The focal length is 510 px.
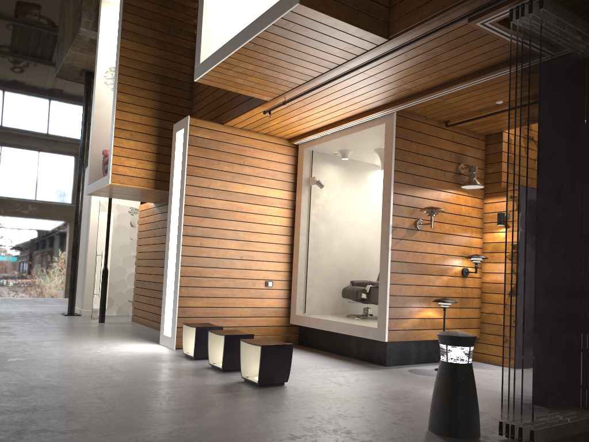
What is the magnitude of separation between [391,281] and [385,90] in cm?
213

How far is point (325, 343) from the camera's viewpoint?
7102 mm

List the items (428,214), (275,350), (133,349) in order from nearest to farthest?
(275,350) → (428,214) → (133,349)

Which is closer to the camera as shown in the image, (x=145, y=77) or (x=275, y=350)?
(x=275, y=350)

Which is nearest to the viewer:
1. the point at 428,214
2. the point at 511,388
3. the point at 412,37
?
the point at 511,388

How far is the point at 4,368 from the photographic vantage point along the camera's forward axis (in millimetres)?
4923

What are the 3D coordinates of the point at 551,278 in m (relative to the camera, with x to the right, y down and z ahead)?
(1.72, 0.21, 3.41)

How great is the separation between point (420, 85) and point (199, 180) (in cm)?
310

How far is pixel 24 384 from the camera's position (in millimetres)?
4331

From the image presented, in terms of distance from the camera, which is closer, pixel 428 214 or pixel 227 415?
pixel 227 415

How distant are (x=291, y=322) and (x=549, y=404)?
4495mm

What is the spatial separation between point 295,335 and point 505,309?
176 inches

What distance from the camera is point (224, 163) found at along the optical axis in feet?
23.1

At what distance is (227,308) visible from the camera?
23.0ft

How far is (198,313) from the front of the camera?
6783 millimetres

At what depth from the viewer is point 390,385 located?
500 centimetres

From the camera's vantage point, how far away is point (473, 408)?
3.45 metres

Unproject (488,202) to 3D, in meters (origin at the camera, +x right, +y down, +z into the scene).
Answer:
(2.62, -0.59, 6.87)

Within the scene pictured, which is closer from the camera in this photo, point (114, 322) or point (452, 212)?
point (452, 212)

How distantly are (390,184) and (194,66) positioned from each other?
13.2 feet

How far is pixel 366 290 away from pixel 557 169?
3912 mm

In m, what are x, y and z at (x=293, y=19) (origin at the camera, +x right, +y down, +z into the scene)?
(-0.01, -1.81, 4.05)

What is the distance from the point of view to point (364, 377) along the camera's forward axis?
5343 mm
